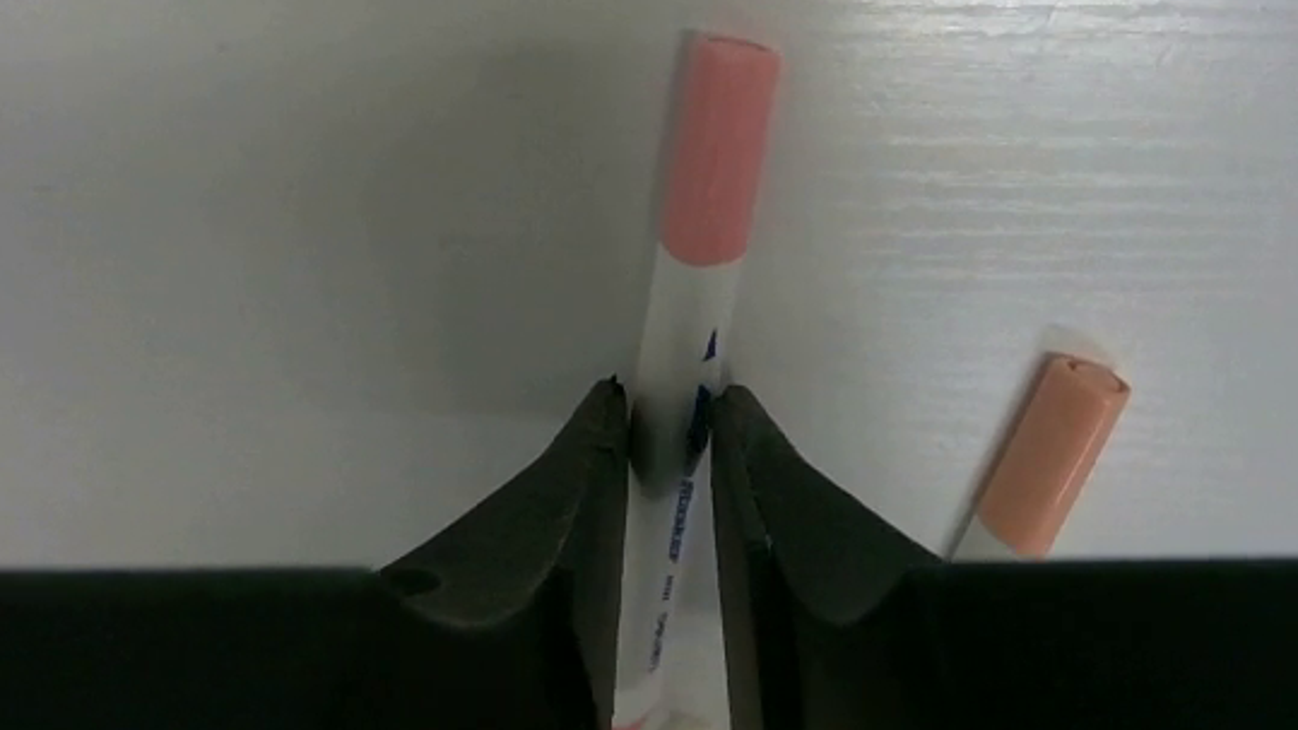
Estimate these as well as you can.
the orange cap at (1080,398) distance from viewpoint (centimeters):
14.5
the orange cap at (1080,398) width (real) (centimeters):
1.3
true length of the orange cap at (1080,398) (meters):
0.033
